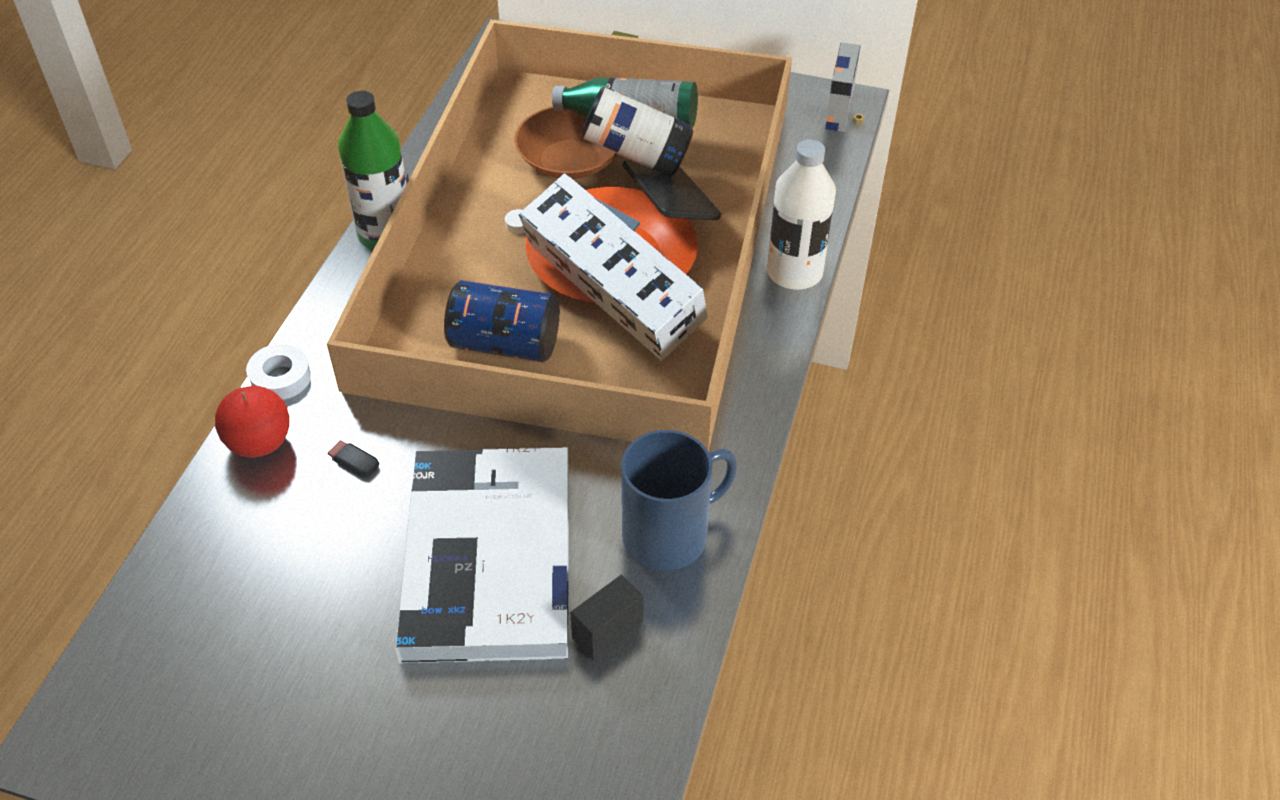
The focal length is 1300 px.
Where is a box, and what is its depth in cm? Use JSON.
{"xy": [614, 266], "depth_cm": 137.5}
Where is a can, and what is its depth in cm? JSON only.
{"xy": [637, 131], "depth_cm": 152.2}
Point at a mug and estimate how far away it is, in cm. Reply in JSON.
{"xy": [669, 476], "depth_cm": 125.7}
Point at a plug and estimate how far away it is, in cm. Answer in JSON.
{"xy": [354, 458], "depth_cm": 131.2}
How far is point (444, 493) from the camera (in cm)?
126.2
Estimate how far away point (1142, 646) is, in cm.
189.9
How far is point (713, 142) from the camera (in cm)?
165.9
